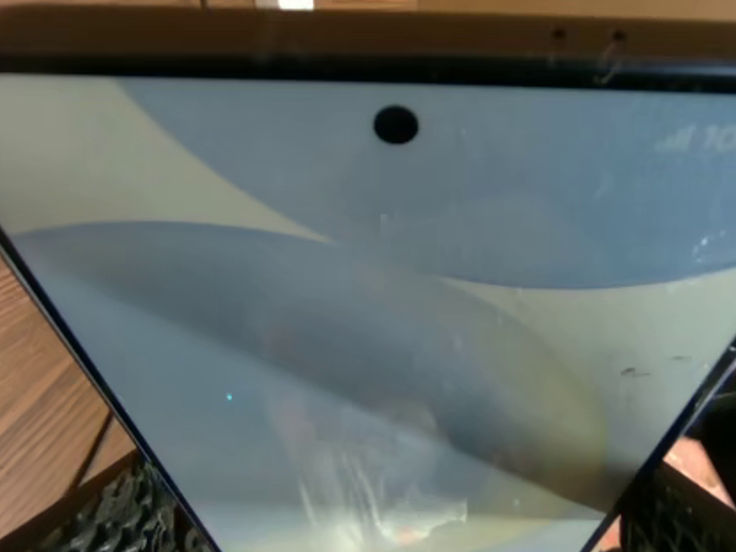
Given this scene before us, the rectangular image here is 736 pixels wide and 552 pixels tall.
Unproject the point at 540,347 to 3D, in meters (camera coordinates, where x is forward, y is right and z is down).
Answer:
(0.066, 0.020, 0.008)

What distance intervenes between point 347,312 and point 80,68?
0.111ft

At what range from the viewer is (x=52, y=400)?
0.37 metres

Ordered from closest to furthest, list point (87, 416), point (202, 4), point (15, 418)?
point (15, 418), point (87, 416), point (202, 4)

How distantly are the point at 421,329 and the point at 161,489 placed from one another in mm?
51

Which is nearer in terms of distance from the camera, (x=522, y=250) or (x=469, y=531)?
(x=522, y=250)

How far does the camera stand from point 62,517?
7.1 cm

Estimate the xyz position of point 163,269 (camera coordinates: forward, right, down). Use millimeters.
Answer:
(62, -21, -1)

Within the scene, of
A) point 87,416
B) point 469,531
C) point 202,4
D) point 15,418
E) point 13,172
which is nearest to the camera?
point 13,172

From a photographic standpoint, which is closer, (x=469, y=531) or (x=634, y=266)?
(x=634, y=266)

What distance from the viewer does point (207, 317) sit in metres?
0.07

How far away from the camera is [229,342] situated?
69 mm

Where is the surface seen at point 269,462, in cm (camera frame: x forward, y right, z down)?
(8.4, -1.4, 2.7)

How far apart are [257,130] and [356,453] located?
0.162 ft

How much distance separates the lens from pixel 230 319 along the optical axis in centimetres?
6.6

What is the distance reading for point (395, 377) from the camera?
71mm

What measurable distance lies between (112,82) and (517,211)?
0.04 metres

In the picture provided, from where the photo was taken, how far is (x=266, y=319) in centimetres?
6.6

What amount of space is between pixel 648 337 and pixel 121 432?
0.44 metres

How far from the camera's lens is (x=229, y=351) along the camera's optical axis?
7.0cm

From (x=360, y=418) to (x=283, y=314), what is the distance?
0.02 m

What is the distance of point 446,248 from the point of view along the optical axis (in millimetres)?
58

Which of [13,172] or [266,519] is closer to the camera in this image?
[13,172]
